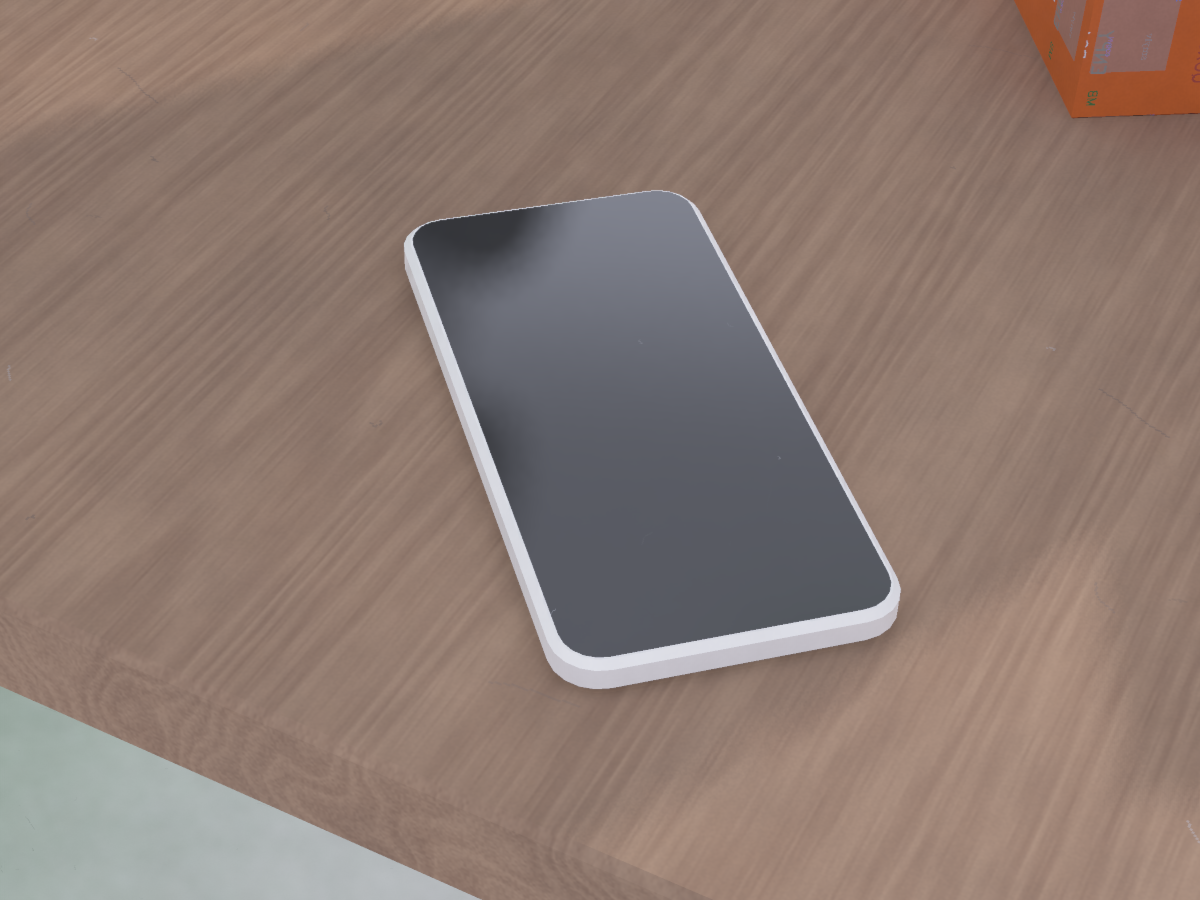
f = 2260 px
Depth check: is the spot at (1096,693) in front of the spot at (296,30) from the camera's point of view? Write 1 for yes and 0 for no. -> 1
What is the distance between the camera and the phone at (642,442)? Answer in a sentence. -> The range from the camera to the phone at (642,442) is 470 mm.
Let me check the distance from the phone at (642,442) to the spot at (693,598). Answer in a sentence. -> The actual distance between the phone at (642,442) and the spot at (693,598) is close to 46 mm.
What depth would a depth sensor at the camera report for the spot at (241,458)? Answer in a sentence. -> In this image, the depth of the spot at (241,458) is roughly 474 mm.
